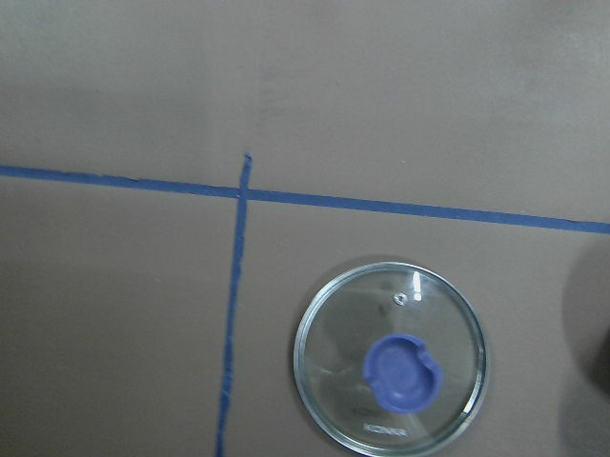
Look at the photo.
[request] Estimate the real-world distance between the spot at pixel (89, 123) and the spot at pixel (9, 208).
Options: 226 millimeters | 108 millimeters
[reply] 108 millimeters
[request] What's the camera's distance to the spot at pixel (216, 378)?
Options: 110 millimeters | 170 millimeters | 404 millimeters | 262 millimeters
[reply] 404 millimeters
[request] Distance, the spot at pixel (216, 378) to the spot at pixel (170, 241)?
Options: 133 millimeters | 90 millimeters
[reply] 133 millimeters
